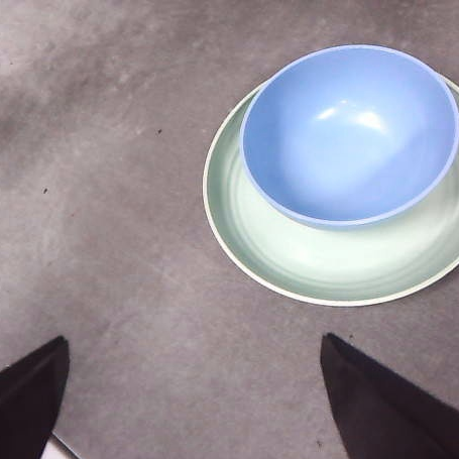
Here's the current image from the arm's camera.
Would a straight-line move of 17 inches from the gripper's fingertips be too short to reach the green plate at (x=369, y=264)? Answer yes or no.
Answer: no
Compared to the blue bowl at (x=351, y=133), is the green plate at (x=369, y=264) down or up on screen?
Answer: down
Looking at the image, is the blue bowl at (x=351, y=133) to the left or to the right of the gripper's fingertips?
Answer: right
